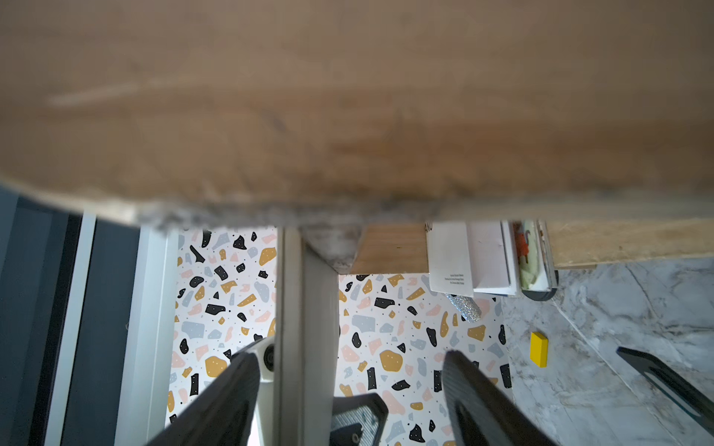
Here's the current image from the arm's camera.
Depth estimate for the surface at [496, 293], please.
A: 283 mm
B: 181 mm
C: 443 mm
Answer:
A: 283 mm
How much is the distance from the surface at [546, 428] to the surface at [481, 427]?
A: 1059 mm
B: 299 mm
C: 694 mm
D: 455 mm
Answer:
C: 694 mm
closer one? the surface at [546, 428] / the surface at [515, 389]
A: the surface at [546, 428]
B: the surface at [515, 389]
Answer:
A: the surface at [546, 428]
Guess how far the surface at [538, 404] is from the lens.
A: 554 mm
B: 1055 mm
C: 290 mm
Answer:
A: 554 mm
